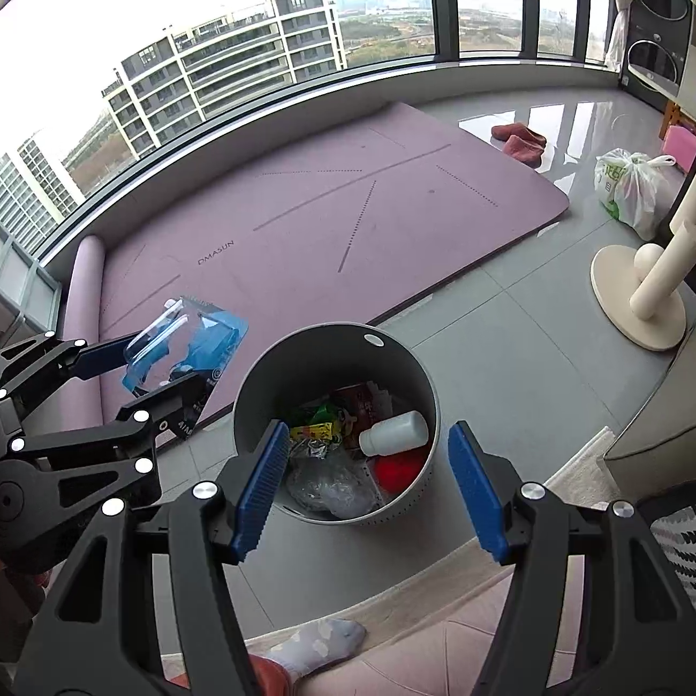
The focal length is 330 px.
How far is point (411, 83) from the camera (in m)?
1.19
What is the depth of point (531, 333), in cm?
65.0
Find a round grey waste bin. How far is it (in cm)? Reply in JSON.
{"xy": [322, 358], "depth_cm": 43.4}
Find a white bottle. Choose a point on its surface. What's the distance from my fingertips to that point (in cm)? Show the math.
Where the fingertips would meet: at (370, 435), depth ≈ 12.9 cm
White bottle: at (399, 433), depth ≈ 37.4 cm
Ahead = object depth - fingertip depth = 37.4 - 12.9 = 24.5 cm
Right of the fingertips ≈ 3.6 cm
Down from the fingertips ≈ 6.8 cm
Total distance = sqrt(ahead^2 + right^2 + down^2) = sqrt(24.5^2 + 3.6^2 + 6.8^2) = 25.7 cm
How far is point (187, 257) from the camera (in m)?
0.91
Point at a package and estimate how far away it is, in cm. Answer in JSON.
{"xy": [628, 180], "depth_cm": 67.1}
